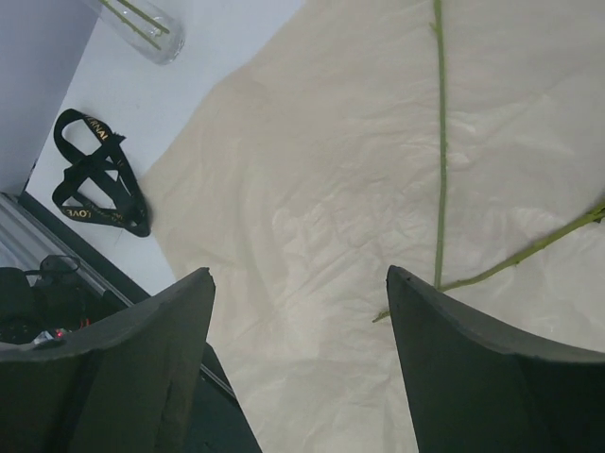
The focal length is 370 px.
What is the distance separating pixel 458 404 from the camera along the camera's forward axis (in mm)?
82

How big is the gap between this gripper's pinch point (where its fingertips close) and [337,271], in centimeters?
24.2

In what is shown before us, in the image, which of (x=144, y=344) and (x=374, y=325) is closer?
(x=144, y=344)

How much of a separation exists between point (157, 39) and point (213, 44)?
78 millimetres

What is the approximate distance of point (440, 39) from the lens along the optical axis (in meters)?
0.370

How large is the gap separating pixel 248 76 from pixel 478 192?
307 millimetres

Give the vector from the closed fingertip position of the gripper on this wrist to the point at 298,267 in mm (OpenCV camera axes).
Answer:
(-5, 22, 256)

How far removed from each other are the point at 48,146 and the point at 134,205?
25.6 cm

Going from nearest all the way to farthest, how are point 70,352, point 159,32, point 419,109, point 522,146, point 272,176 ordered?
point 70,352
point 522,146
point 419,109
point 272,176
point 159,32

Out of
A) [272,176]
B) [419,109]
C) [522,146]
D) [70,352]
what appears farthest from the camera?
[272,176]

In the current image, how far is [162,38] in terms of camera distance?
0.500 m

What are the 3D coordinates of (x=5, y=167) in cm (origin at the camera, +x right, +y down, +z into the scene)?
(-53.7, -11.5, 65.6)

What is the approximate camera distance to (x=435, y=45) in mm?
372

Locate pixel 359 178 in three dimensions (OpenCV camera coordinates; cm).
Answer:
(5.9, -5.6, 38.9)

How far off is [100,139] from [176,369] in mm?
553

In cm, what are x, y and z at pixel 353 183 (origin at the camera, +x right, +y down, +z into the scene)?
(5.2, -5.1, 39.1)

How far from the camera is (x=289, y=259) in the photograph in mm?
410

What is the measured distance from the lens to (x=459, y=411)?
81 millimetres

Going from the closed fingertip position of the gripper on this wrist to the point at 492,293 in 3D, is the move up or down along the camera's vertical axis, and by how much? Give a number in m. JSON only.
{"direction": "down", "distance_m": 0.038}

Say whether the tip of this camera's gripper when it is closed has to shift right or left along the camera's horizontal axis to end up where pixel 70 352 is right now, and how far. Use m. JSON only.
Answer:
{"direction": "left", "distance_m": 0.041}

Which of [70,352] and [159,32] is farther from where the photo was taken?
[159,32]

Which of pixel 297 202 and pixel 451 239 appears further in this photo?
pixel 297 202

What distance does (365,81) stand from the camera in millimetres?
399

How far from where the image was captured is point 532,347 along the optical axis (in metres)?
0.070

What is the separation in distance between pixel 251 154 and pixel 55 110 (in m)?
0.448

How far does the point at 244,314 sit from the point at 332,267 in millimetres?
121

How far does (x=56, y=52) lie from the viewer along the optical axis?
60.6 cm
